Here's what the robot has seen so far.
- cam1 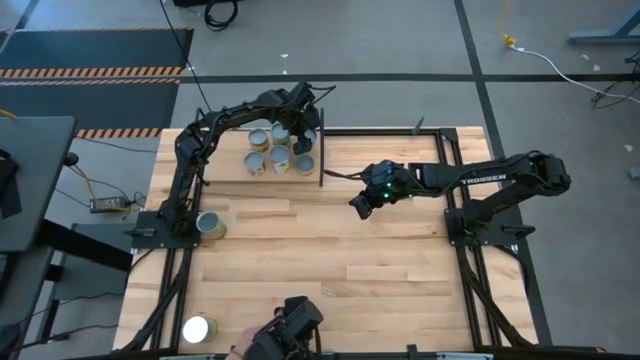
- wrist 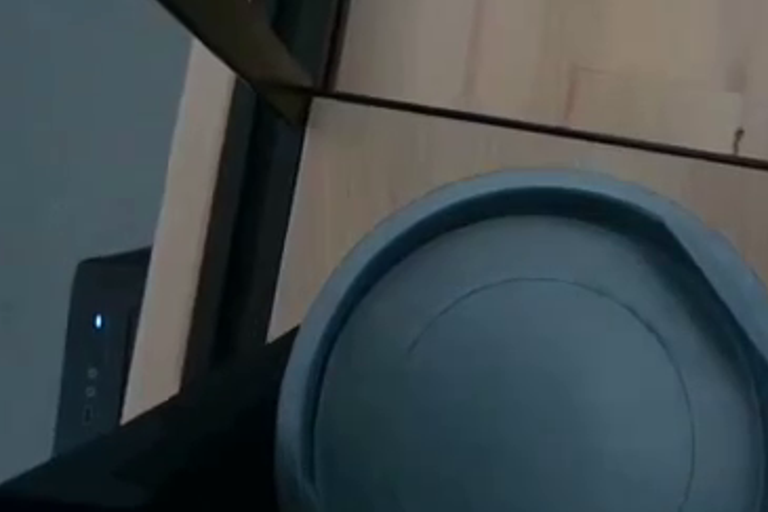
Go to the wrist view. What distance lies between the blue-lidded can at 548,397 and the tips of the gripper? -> 25 mm.
